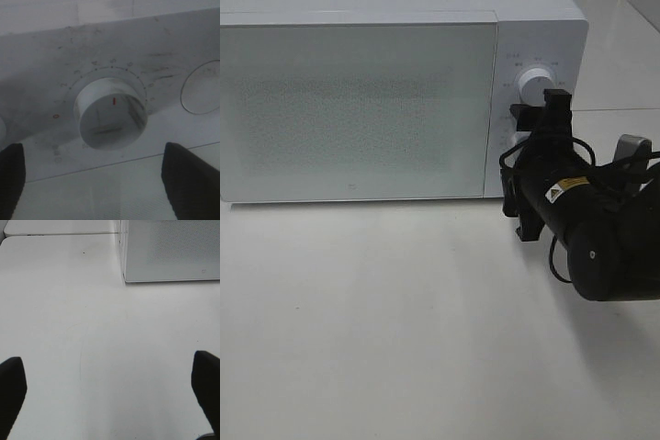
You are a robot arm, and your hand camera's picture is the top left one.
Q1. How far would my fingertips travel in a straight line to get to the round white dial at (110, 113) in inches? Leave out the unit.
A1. 1.0

